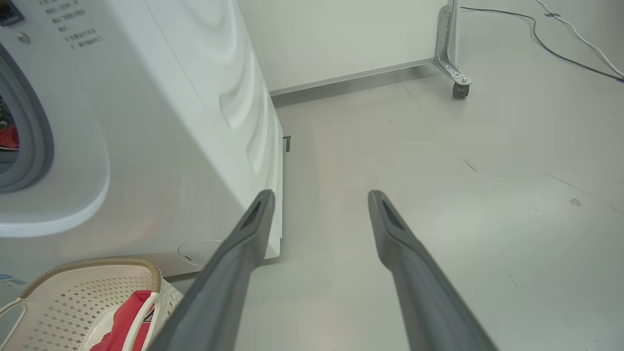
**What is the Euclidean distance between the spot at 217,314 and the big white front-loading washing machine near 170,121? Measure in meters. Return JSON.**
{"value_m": 0.233}

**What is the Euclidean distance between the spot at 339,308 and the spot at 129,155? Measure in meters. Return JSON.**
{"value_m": 0.355}

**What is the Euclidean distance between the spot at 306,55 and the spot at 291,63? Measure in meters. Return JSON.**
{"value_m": 0.053}

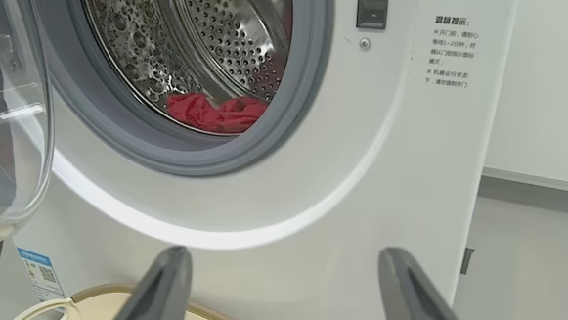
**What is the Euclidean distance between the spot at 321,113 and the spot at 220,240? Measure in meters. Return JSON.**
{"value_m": 0.168}

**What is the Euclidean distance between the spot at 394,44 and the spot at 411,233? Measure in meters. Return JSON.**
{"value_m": 0.143}

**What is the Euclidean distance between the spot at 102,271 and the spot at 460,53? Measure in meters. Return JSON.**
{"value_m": 0.455}

